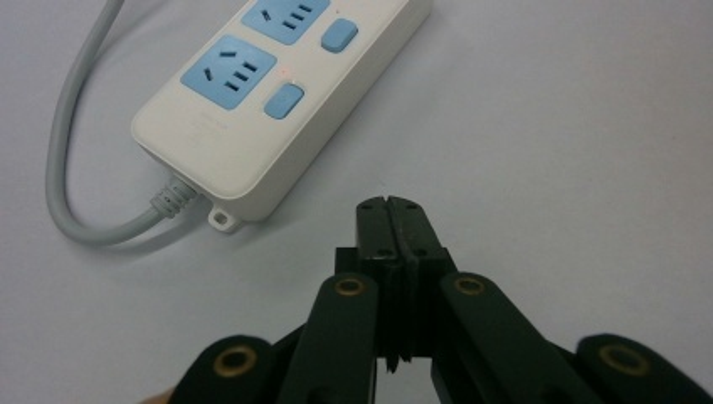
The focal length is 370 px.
The image puts the surface at <165, 44> at a depth of 0.219 metres.
Given the surface at <433, 340> and the surface at <404, 367>, the farther one from the lens is the surface at <404, 367>.
Measured in 3D, the distance from the surface at <165, 44> to the surface at <690, 290> is 0.291 metres.
The estimated depth of the surface at <594, 327> from the camera is 0.143 metres.
In camera coordinates, the surface at <690, 290> has a depth of 0.146 metres.
